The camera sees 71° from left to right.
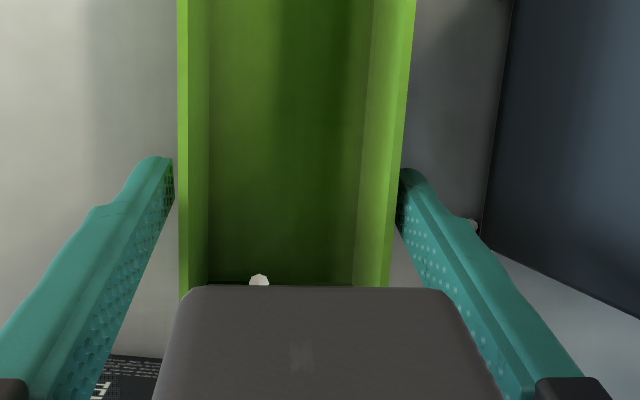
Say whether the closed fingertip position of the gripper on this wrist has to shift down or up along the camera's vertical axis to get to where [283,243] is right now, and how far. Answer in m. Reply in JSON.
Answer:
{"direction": "down", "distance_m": 0.025}

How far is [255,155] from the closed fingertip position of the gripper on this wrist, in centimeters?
2.6

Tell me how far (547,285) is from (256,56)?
6.79 inches

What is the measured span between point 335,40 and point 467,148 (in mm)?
74

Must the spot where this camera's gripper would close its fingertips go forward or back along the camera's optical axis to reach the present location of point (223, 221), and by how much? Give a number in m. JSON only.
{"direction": "forward", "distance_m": 0.023}

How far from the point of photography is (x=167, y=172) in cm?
15.2

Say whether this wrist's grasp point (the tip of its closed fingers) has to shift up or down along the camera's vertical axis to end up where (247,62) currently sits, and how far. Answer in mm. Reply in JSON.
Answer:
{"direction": "up", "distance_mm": 48}

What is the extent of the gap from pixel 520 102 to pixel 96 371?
0.173 metres

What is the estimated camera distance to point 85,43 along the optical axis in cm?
17.3

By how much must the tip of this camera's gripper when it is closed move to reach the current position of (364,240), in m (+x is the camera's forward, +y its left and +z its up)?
(0.012, -0.031, -0.023)

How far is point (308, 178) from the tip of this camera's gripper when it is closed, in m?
0.024

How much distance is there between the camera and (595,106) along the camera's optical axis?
151 millimetres

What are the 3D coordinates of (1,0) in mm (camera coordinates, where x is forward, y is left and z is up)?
(167, 119, 74)

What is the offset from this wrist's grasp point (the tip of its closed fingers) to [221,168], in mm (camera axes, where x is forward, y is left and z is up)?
(18, 28, 7)

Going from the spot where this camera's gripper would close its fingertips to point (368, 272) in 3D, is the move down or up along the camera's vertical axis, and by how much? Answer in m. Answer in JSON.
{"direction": "down", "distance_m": 0.034}

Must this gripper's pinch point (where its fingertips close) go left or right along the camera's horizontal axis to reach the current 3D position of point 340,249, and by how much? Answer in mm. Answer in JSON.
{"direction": "right", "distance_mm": 22}

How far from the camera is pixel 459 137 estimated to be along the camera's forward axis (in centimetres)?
19.7

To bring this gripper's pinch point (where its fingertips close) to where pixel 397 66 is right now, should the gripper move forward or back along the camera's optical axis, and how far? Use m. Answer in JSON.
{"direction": "back", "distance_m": 0.027}

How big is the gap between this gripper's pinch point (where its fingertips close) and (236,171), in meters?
0.029

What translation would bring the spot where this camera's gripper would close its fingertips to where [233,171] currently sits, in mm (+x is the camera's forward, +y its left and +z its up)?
(19, 23, 5)
